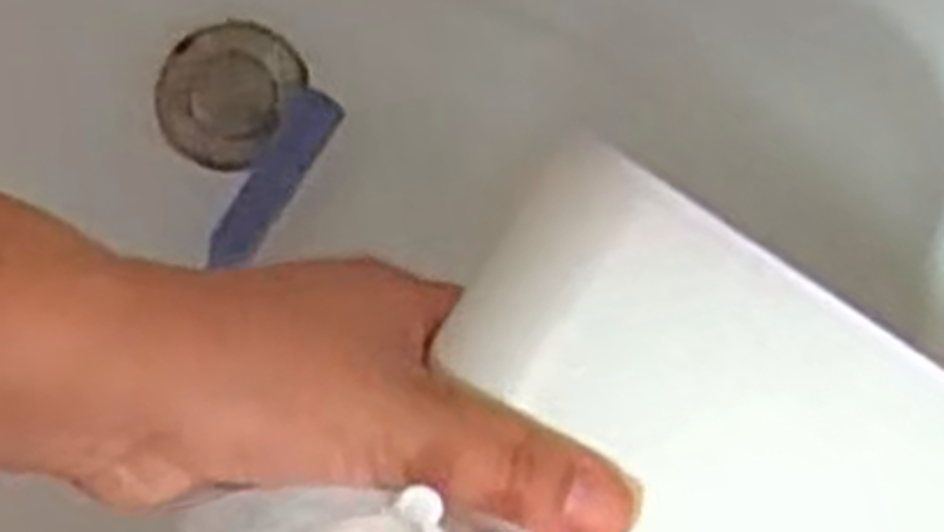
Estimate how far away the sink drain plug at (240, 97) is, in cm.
66.6
